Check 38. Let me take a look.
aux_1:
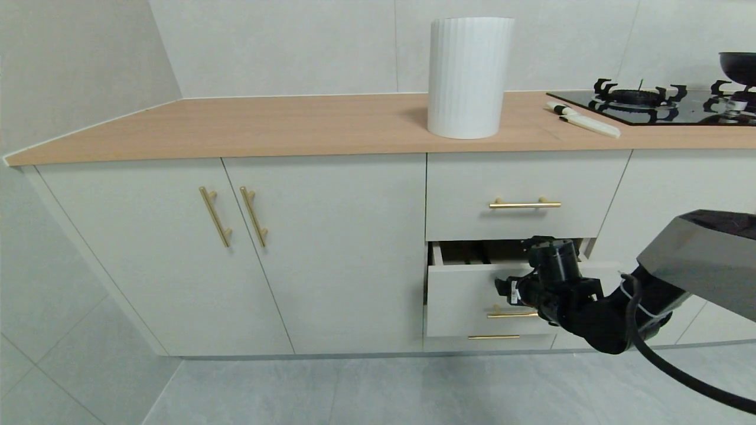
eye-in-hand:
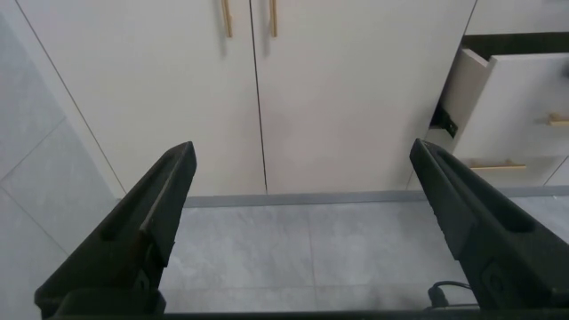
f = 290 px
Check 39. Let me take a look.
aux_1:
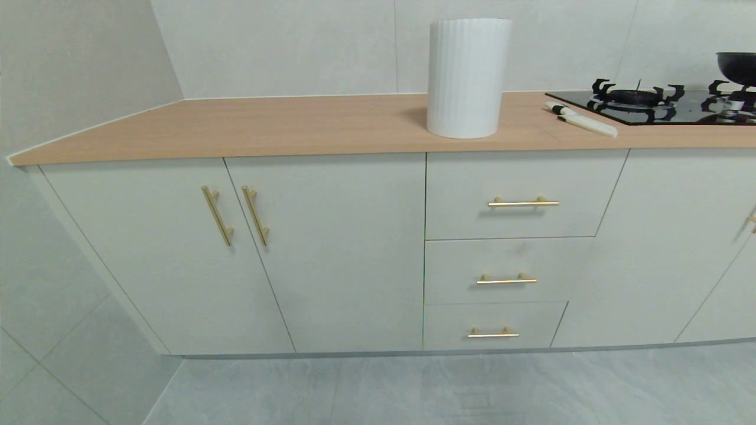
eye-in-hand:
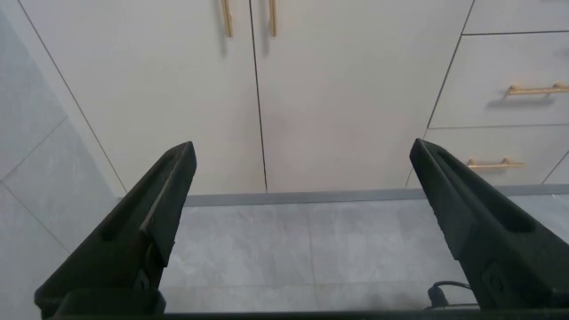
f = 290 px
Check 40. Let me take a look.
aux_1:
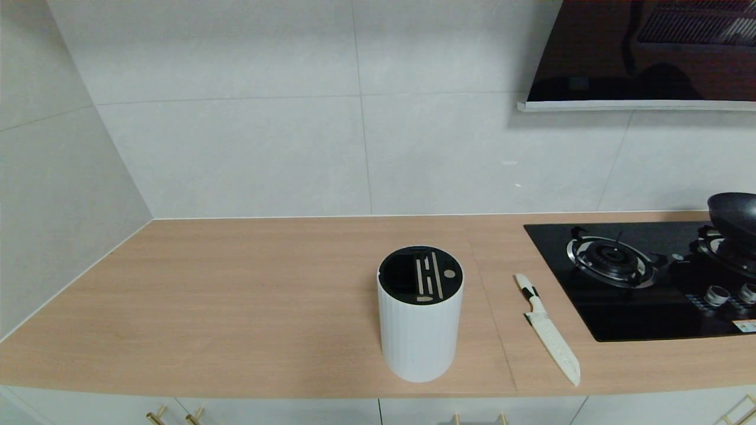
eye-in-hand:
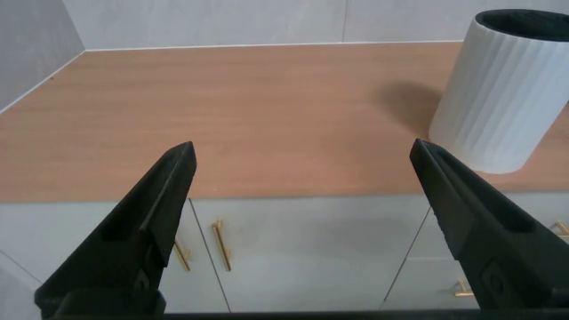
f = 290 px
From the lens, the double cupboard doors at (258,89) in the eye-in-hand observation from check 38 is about 603 mm away.
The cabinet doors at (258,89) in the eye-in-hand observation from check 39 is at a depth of 609 mm.
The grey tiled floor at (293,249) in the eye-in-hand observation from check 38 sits 850 mm from the camera.
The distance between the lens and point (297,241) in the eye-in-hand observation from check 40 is 524 mm.
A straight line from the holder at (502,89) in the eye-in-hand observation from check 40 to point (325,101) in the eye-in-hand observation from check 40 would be 320 mm long.
